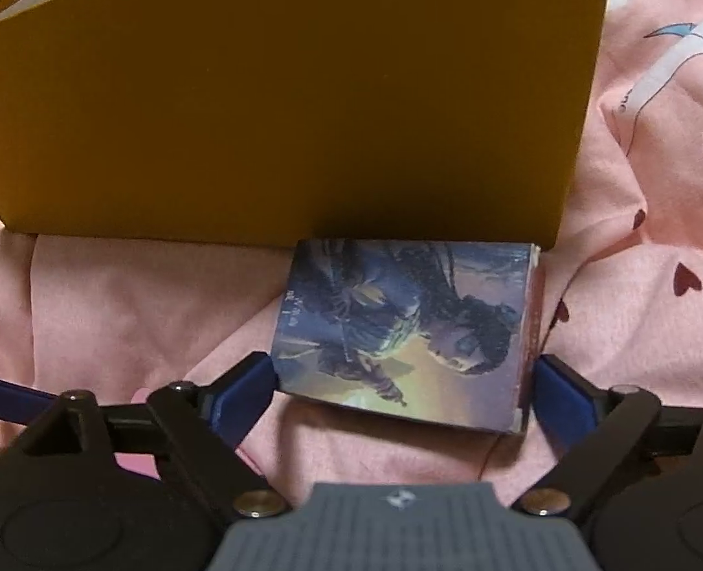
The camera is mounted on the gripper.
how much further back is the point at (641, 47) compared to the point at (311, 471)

3.6 cm

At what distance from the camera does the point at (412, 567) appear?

4.5 cm

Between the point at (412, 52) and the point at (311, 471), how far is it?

13.6 cm

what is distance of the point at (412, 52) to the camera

12.0 cm

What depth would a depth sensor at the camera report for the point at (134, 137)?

16.3 cm

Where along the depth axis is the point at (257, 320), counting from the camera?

19.0 cm

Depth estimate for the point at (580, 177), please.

19.6 cm

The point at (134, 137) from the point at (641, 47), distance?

24.2 cm

